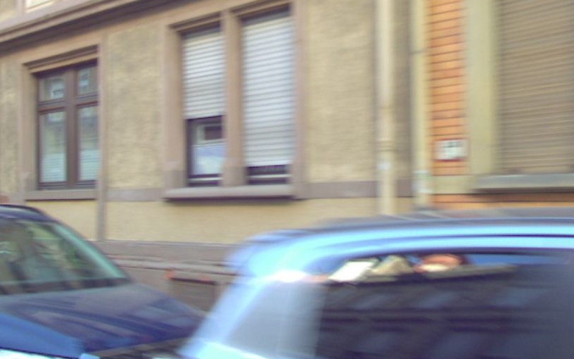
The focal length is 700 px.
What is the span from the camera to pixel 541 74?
593cm

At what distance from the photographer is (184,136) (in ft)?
28.3

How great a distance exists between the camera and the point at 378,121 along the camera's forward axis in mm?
6711

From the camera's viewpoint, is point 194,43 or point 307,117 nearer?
point 307,117

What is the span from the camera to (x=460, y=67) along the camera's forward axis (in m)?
6.23

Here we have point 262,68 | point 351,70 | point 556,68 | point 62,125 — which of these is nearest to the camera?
point 556,68

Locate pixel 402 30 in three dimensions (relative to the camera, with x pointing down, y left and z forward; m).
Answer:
(-1.34, -1.06, 6.59)

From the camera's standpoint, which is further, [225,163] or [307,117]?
[225,163]

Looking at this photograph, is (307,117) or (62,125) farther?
(62,125)

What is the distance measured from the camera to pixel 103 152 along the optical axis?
10384mm

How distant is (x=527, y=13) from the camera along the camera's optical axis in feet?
19.9

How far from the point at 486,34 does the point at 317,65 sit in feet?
5.76

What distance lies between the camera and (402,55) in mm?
6557

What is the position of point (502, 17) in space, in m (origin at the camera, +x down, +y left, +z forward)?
(-1.35, -1.84, 6.13)

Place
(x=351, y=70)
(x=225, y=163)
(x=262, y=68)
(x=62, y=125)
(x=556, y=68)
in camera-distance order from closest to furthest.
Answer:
(x=556, y=68) < (x=351, y=70) < (x=262, y=68) < (x=225, y=163) < (x=62, y=125)

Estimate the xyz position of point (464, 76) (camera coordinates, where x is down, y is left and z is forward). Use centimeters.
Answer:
(-87, -154, 620)

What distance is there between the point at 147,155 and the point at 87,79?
246 centimetres

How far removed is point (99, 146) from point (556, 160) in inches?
231

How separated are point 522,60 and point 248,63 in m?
3.10

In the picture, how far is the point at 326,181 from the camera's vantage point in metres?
7.08

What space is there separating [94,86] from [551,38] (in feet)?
22.4

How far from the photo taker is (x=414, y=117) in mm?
6469

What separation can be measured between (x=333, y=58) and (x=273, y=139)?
46.7 inches
